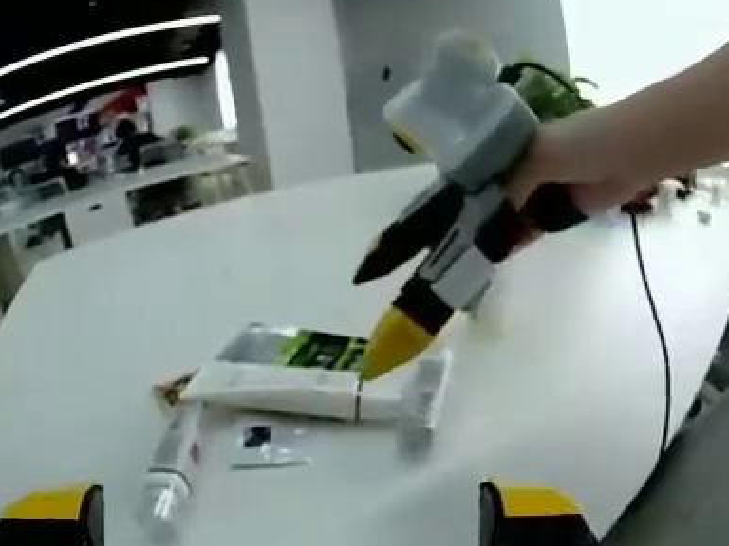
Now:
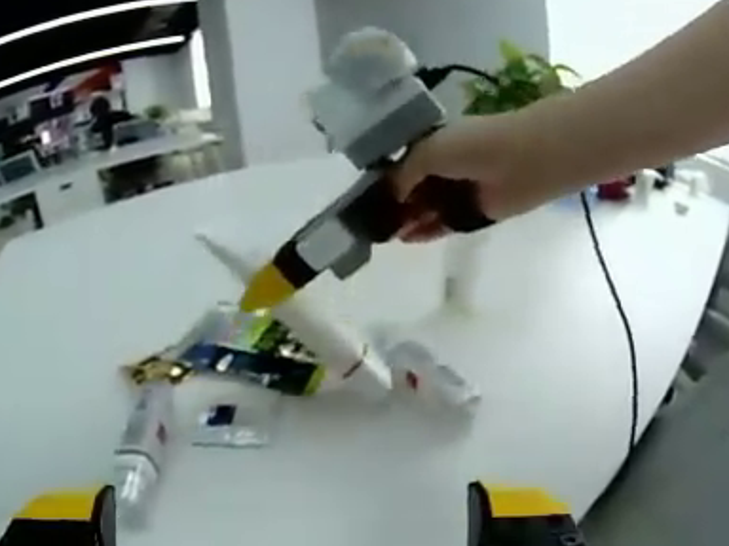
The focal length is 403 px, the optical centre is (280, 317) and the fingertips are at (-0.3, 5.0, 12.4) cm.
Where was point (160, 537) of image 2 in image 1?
out of view
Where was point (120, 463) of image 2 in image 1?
[152, 481]
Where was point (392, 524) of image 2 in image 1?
[422, 538]
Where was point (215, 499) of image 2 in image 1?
[248, 517]
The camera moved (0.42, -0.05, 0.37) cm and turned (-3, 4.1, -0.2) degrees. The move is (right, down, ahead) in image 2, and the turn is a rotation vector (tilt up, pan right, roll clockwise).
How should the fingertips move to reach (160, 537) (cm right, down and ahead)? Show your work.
Same point in image 1: out of view, so can't triangulate
Depth ≈ 22.4 cm
Right of the camera ≈ -7.8 cm
Down from the camera ≈ 14.2 cm
Offset = (right, down, depth) - fingertips = (-7.8, 14.2, 22.4) - (-0.3, 5.0, 12.4) = (-7.5, 9.2, 10.0) cm
Between the fingers? no
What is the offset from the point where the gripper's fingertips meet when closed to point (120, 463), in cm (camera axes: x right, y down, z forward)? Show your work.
Same point in image 1: (152, 481)
Lens distortion: too large to triangulate
Depth ≈ 24.6 cm
Right of the camera ≈ -10.9 cm
Down from the camera ≈ 10.0 cm
Offset = (right, down, depth) - fingertips = (-10.9, 10.0, 24.6) - (-0.3, 5.0, 12.4) = (-10.6, 5.0, 12.2) cm
Between the fingers? no
